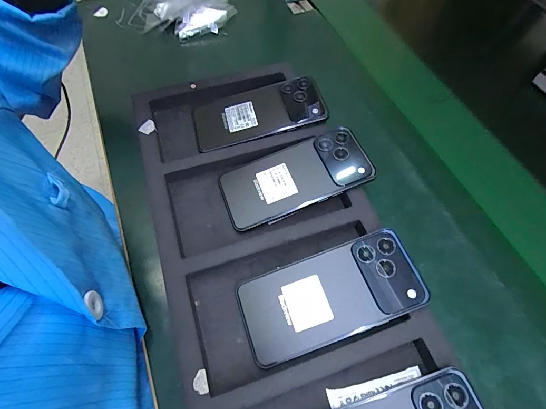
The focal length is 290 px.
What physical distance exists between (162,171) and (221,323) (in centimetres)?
17.2

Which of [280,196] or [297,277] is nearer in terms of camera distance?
[297,277]

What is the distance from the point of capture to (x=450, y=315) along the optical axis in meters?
0.288

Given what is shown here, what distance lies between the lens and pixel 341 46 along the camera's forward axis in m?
0.494

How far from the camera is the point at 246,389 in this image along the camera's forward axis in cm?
22.8

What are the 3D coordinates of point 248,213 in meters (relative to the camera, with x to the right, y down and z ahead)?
(-0.026, 0.009, 0.314)

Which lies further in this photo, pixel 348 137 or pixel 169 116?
pixel 169 116

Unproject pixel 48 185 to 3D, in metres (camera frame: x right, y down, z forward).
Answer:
(-0.168, -0.014, 0.218)

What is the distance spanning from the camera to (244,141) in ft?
1.147

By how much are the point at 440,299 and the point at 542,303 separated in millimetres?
98

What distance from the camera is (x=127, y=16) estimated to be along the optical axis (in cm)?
49.0

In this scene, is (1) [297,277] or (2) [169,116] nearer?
(1) [297,277]

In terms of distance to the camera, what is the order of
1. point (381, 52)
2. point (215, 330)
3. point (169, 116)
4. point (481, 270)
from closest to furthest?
point (215, 330) → point (481, 270) → point (169, 116) → point (381, 52)

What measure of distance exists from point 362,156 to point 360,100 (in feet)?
0.492

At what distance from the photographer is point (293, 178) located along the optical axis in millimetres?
322

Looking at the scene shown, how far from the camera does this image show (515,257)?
0.313 meters

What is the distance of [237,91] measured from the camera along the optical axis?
379 mm

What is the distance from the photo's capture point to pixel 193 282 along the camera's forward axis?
11.32 inches

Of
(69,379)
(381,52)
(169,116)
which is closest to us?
(69,379)

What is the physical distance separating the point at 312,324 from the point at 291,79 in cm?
29.8

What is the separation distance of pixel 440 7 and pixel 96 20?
2.914 ft

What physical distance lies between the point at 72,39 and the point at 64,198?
19.9 cm

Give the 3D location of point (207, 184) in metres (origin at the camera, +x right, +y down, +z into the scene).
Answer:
(-0.075, -0.023, 0.335)
